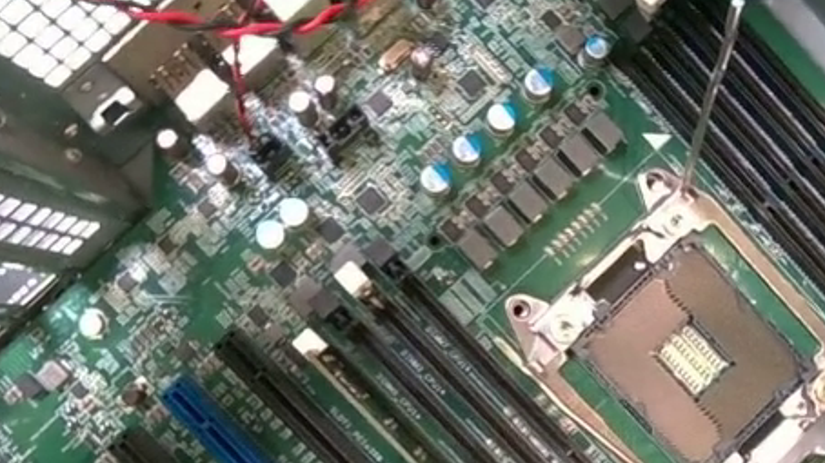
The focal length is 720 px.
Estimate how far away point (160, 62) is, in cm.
19.0
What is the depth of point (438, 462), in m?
0.21
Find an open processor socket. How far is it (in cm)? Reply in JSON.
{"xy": [691, 340], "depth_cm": 22.0}
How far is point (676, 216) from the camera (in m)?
0.21
